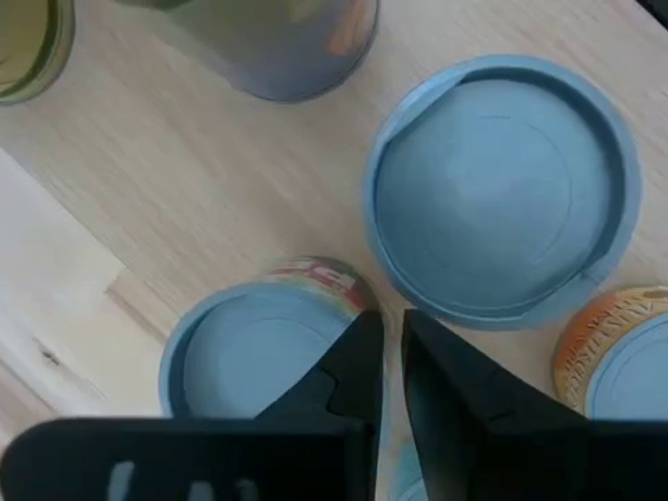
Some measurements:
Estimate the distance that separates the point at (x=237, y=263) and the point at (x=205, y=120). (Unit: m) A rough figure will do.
Estimated: 0.06 metres.
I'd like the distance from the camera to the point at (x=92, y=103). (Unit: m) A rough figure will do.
About 0.18 metres from the camera.
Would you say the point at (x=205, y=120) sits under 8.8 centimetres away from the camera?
No
